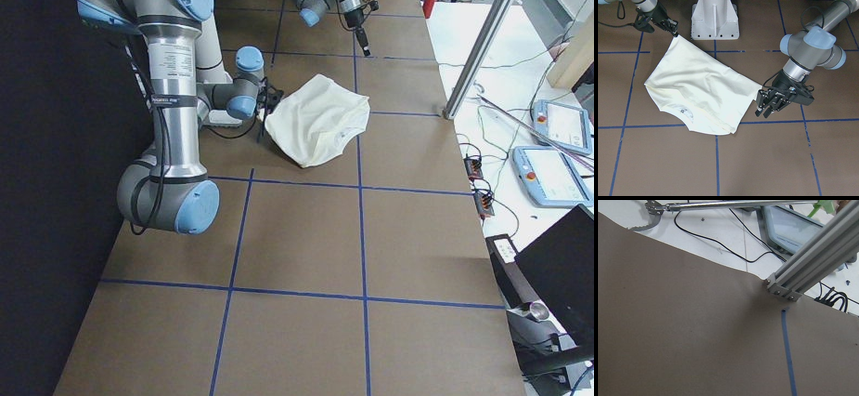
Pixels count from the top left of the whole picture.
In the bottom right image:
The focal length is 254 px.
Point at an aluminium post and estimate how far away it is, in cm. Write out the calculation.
Location: (822, 258)
Edges: (813, 237), (840, 265)
Apparent span = sqrt((840 - 813)**2 + (265 - 237)**2) = 39 px
Actual span ~ 6.3 cm
Distance = focal length * actual span / apparent span = 254 * 6.3 / 39 = 41.0 cm
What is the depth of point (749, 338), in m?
0.41
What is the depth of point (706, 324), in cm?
38.1
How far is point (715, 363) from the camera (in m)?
0.35
